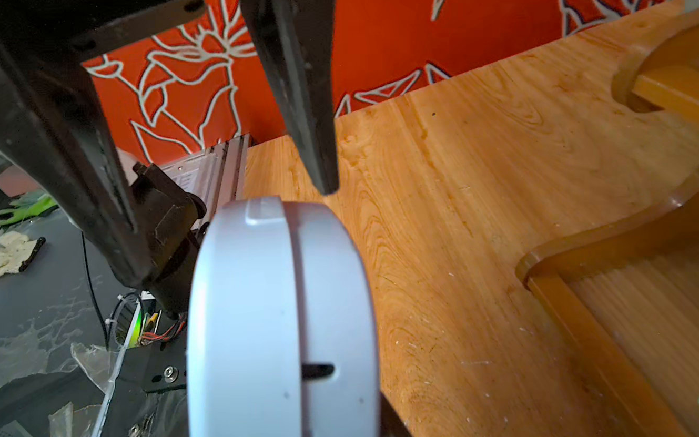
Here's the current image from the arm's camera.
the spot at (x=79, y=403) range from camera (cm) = 32.0
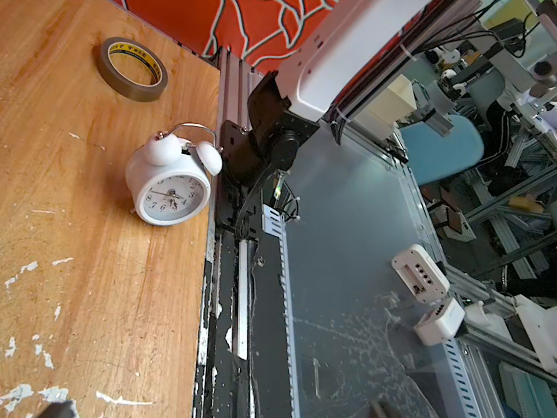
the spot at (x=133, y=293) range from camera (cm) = 34.9
